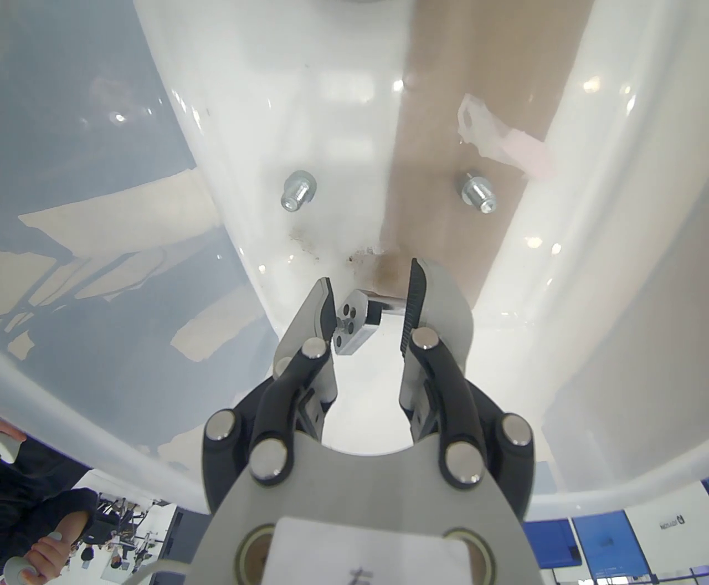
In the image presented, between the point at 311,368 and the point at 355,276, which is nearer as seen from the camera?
the point at 311,368

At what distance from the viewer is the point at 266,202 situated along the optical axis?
118 mm

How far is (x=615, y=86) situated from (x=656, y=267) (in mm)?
115

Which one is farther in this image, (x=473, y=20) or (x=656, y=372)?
(x=656, y=372)

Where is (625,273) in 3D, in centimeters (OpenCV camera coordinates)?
(15.4, -0.5, 14.9)

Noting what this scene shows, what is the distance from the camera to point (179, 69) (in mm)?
84

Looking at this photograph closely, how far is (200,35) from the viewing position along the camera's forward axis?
0.079 meters

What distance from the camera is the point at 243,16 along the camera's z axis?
77 mm

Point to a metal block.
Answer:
(355, 328)

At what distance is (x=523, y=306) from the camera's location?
16.6cm

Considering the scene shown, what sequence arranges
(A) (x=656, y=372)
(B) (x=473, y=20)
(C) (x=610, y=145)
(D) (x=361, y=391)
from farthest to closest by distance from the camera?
(D) (x=361, y=391), (A) (x=656, y=372), (C) (x=610, y=145), (B) (x=473, y=20)

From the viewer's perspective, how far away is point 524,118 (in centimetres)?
9.8

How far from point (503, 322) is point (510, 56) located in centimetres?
14.4

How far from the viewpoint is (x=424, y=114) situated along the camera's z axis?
0.097 metres

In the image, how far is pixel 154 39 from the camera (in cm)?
7.7

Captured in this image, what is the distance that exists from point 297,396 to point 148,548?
20.543 ft

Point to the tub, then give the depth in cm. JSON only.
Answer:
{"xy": [587, 267], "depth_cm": 14.5}

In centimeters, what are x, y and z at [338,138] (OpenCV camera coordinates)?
(-0.9, -5.6, 10.2)

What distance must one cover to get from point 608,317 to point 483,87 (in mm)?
172
